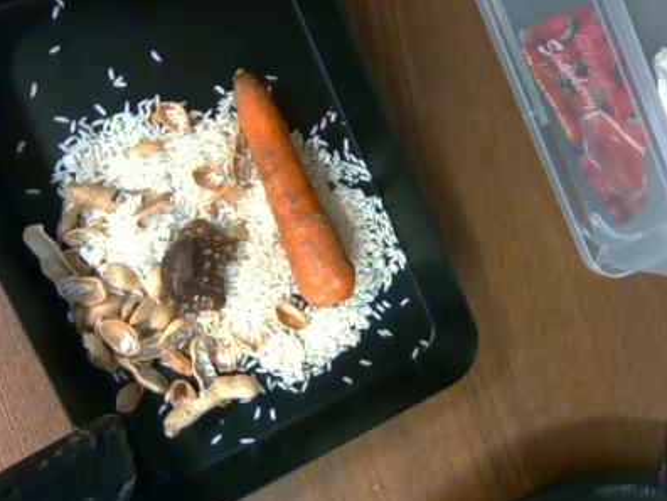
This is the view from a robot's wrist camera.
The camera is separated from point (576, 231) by 13 inches.
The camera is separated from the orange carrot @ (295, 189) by 11 inches.
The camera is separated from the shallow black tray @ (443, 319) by 12 inches.
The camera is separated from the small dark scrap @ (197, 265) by 11 inches.
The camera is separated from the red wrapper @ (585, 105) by 12 inches.
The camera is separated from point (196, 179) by 11 inches.
